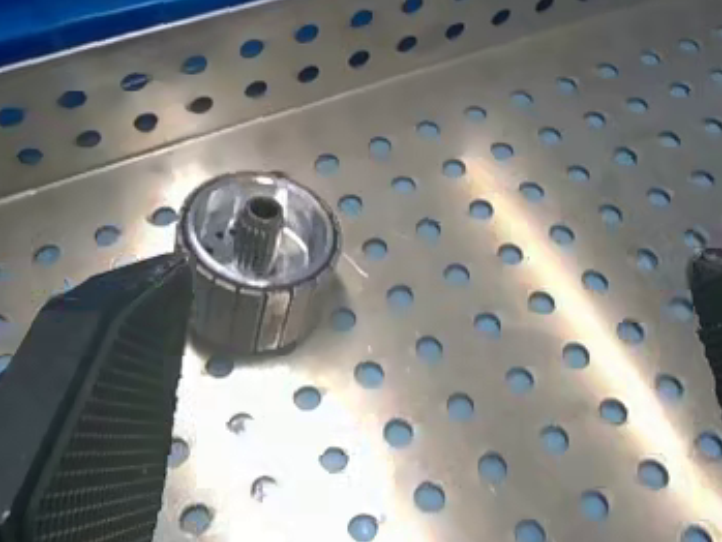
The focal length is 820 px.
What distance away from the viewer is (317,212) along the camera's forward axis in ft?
0.653

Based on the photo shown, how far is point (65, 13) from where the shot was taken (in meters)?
0.207

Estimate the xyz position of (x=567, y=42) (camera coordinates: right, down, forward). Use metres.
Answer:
(0.068, -0.074, 0.260)

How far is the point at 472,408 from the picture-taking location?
19.7 centimetres

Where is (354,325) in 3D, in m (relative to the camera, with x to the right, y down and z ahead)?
(-0.001, 0.013, 0.205)

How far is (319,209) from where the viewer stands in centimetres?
19.9

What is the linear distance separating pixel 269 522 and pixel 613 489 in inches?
3.00

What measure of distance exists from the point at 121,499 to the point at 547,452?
0.433 feet

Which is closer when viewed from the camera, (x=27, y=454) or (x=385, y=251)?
(x=27, y=454)

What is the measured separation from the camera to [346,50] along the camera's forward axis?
227 mm

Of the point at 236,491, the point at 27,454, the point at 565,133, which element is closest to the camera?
the point at 27,454

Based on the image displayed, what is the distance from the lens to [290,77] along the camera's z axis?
0.226 m

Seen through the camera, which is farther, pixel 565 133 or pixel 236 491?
pixel 565 133

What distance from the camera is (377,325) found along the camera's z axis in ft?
0.673

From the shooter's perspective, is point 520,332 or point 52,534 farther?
point 520,332

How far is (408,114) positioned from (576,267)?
0.067 meters

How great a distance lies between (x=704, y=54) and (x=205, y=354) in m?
0.185

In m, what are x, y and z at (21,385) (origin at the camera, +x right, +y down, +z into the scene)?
(-0.028, 0.010, 0.069)

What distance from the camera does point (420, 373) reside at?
199mm

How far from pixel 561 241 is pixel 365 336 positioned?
6.2 cm

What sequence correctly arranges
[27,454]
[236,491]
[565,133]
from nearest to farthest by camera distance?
[27,454], [236,491], [565,133]

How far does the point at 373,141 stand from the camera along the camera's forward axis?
236 mm

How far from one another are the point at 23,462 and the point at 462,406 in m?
0.145
